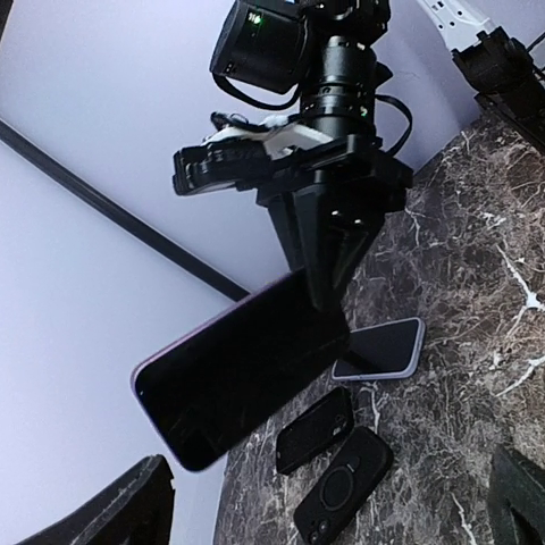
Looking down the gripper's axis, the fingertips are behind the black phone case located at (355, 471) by 202 millimeters.
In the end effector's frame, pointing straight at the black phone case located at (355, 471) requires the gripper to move down.
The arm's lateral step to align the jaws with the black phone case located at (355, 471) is 33 millimeters right.
